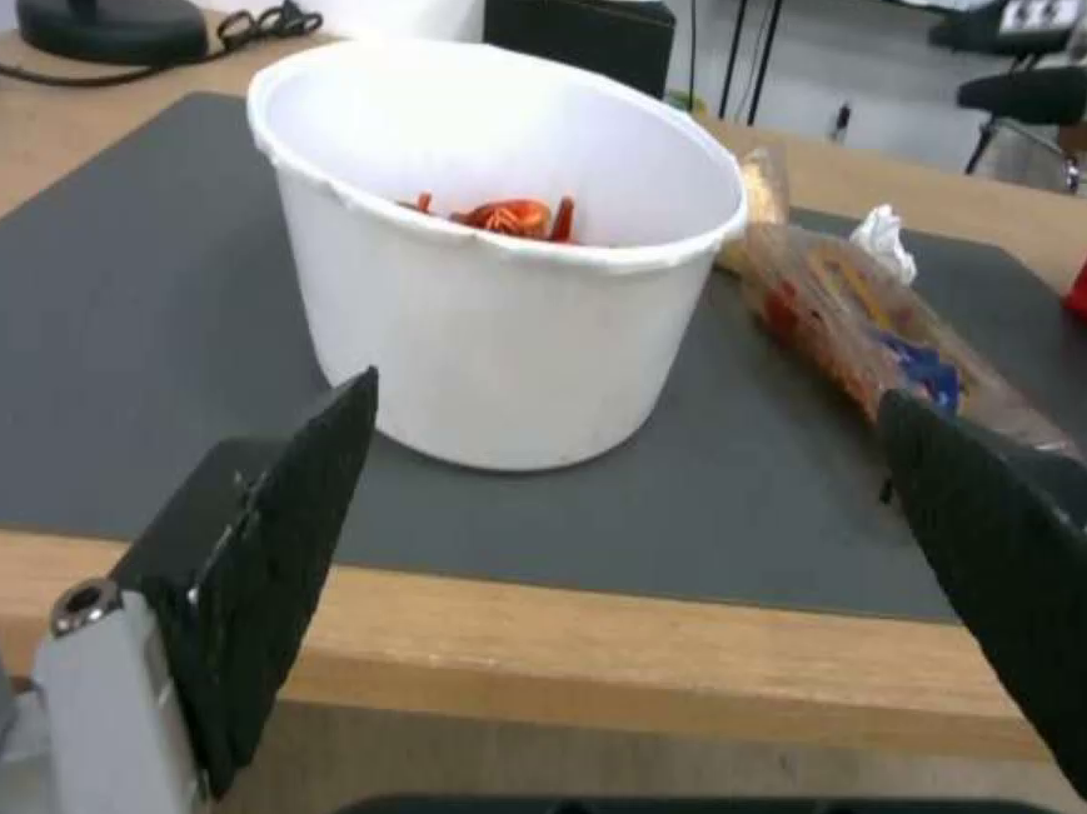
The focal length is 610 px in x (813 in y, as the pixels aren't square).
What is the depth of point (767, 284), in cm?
39.9
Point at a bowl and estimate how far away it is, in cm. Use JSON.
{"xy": [490, 260], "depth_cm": 21.0}
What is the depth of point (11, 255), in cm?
30.9
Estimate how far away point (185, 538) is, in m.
0.075
